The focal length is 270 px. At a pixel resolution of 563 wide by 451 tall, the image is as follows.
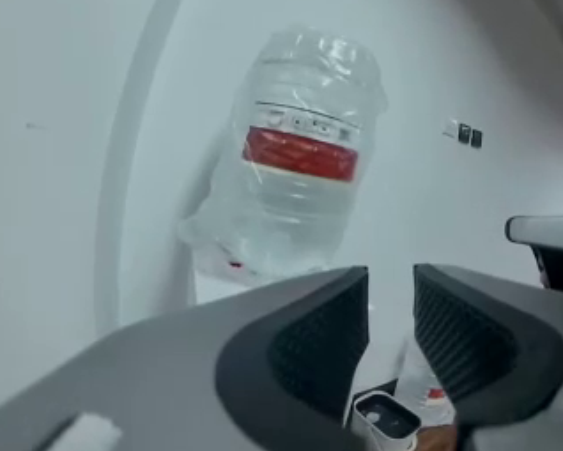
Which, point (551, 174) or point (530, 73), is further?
point (551, 174)

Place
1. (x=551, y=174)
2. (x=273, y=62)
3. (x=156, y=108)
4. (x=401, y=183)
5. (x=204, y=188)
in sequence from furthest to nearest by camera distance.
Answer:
(x=551, y=174) > (x=401, y=183) > (x=204, y=188) > (x=156, y=108) > (x=273, y=62)

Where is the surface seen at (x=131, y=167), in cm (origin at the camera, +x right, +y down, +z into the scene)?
(-41.5, -13.7, 71.4)

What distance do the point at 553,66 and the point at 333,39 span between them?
8.603 ft

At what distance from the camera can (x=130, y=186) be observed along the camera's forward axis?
0.729 m

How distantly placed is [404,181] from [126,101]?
39.32 inches

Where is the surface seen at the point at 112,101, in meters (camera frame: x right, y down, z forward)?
(-0.310, -0.193, 0.421)

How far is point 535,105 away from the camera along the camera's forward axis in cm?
127.1

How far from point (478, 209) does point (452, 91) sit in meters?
0.713

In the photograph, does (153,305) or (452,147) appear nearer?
(153,305)

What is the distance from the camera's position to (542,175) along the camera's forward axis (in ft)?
4.956

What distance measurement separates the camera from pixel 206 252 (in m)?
0.517

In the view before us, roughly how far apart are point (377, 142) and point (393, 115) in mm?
137

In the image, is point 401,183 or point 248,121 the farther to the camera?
point 401,183

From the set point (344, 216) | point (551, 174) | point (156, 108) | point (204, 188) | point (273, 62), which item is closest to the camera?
point (273, 62)

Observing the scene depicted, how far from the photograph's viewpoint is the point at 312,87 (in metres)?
0.382

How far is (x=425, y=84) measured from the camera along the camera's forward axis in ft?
3.044

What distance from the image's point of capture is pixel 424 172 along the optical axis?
1056 mm

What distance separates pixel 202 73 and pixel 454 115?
1.131 metres

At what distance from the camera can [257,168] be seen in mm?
428

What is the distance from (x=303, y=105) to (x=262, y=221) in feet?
0.650

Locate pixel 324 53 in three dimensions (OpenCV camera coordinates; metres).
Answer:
(0.062, -0.282, 0.377)

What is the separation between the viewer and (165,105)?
689 mm
